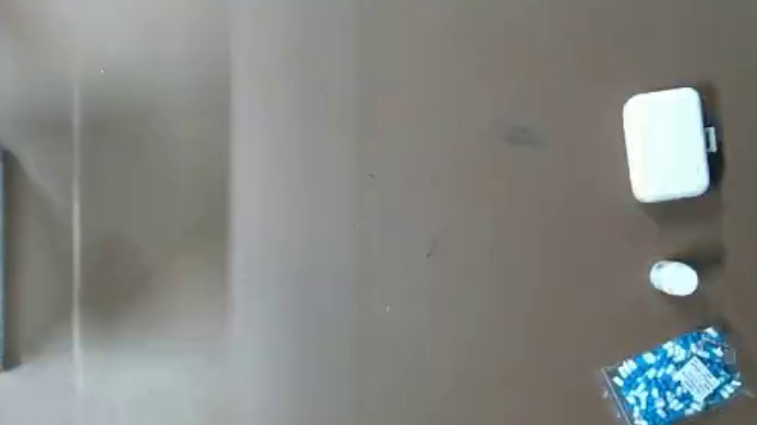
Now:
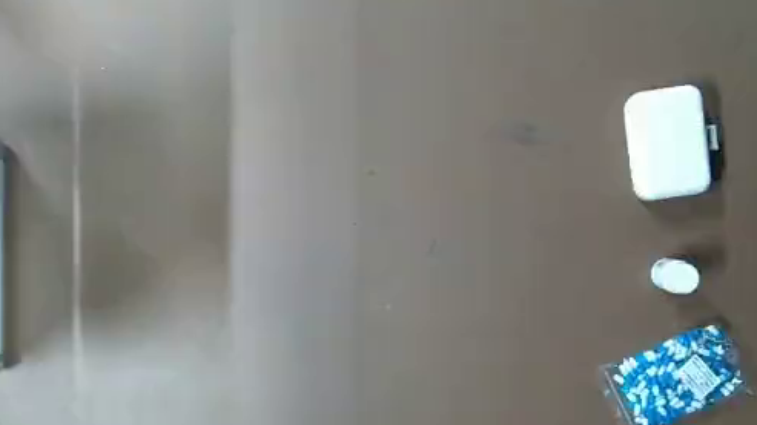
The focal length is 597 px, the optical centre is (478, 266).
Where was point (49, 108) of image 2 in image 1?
[49, 110]
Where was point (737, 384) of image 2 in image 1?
[737, 386]
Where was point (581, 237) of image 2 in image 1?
[580, 239]
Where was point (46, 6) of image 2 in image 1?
[46, 9]
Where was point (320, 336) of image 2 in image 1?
[319, 338]
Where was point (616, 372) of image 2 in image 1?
[615, 374]
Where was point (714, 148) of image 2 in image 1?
[713, 150]
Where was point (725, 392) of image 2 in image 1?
[724, 394]
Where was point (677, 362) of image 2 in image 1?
[677, 364]
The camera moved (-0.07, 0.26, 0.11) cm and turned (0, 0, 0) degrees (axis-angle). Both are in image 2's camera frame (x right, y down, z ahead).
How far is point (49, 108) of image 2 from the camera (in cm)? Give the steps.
In image 1: (49, 110)
Lens distortion: small
With the camera's turn undone = (49, 110) rotated by (0, 0, 0) degrees = (49, 110)
Shift in y = 110 - 108 = 2 px, too small to triangulate
Depth by eye ≈ 61.2 cm
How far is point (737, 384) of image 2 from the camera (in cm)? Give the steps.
In image 1: (737, 386)
Lens distortion: small
With the camera's turn undone = (737, 386) rotated by (0, 0, 0) degrees = (737, 386)
Shift in y = 386 - 384 = 2 px, too small to triangulate
Depth by eye ≈ 62.6 cm
